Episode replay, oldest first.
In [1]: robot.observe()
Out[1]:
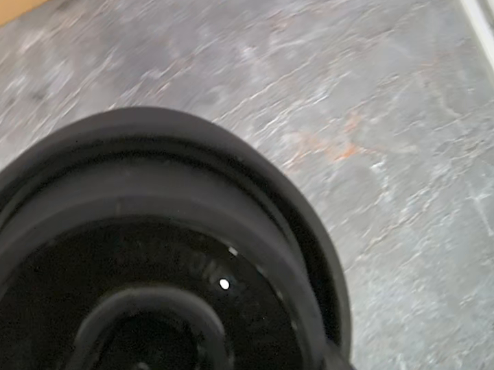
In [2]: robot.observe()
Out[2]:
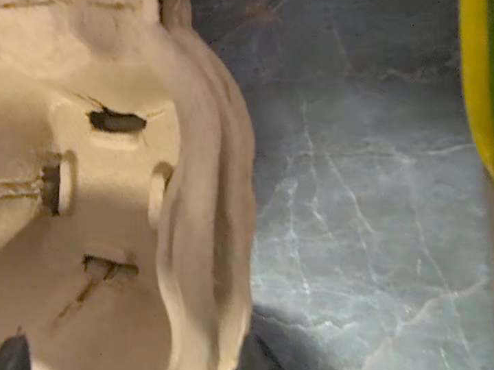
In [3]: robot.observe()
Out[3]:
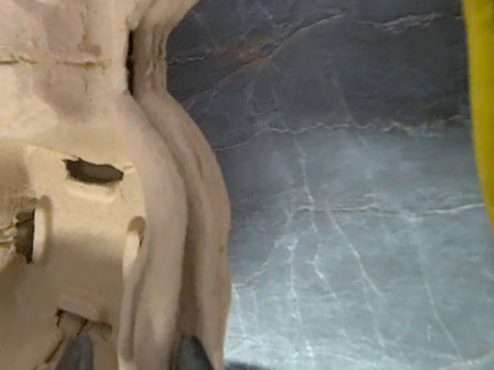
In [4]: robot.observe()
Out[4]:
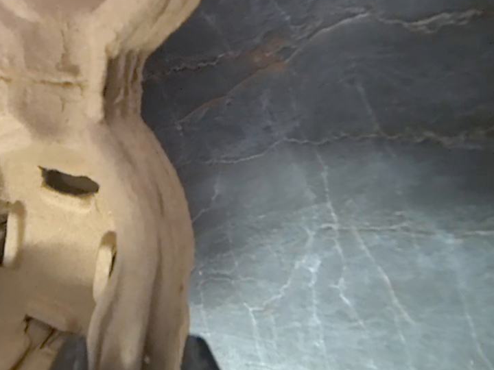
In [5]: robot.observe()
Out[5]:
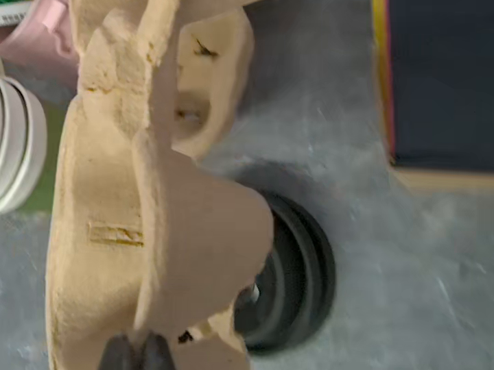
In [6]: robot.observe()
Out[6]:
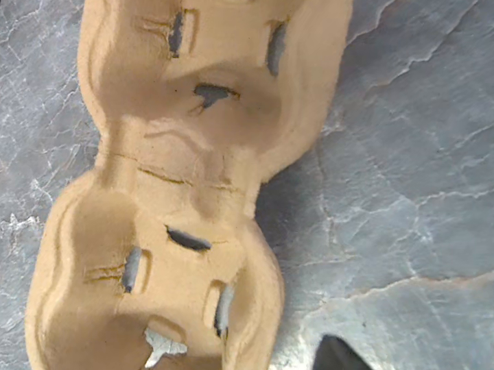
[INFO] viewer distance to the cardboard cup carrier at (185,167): 18 centimeters.
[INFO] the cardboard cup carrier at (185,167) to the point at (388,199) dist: 8 centimeters.
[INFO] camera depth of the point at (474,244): 20 centimeters.
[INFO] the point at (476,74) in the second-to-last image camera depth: 23 centimeters.
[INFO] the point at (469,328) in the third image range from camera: 15 centimeters.
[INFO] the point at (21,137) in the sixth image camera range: 25 centimeters.
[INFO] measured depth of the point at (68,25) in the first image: 26 centimeters.
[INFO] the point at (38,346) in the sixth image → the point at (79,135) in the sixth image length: 10 centimeters.
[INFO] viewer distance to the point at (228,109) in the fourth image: 14 centimeters.
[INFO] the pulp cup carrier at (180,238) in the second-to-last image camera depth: 9 centimeters.
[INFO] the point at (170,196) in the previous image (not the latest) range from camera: 9 centimeters.
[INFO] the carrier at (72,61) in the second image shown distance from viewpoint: 11 centimeters.
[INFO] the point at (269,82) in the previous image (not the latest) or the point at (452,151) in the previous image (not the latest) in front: The point at (452,151) in the previous image (not the latest).
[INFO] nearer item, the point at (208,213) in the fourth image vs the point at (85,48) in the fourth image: The point at (85,48) in the fourth image.
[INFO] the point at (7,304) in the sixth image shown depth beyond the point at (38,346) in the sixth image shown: 6 centimeters.
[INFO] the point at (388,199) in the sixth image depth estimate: 21 centimeters.
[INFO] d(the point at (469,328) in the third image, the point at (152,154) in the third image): 10 centimeters.
